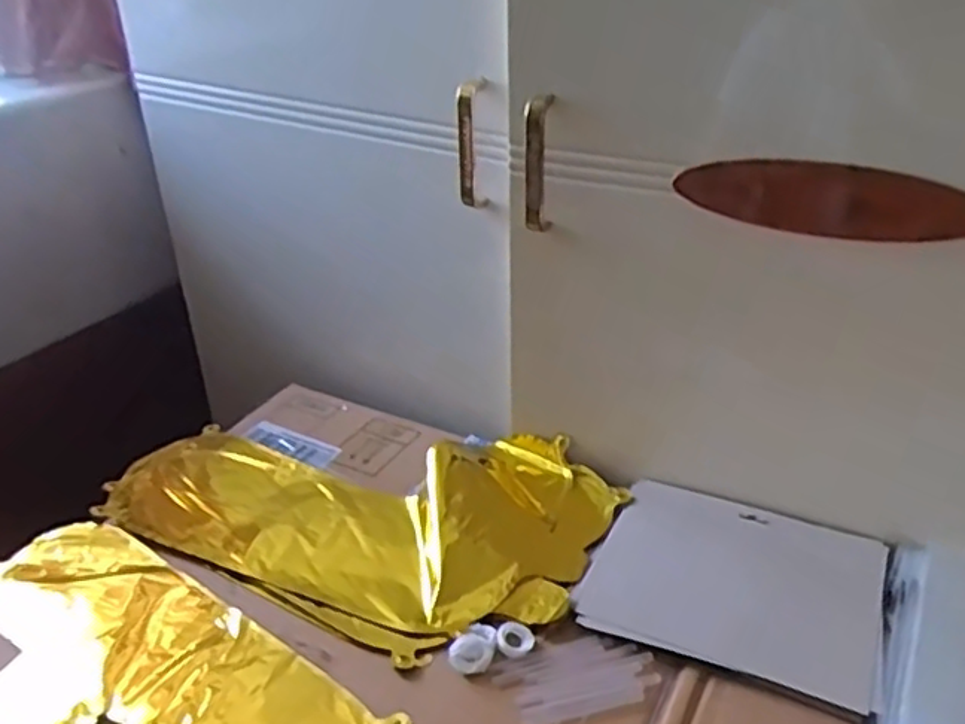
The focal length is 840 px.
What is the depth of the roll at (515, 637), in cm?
57.1
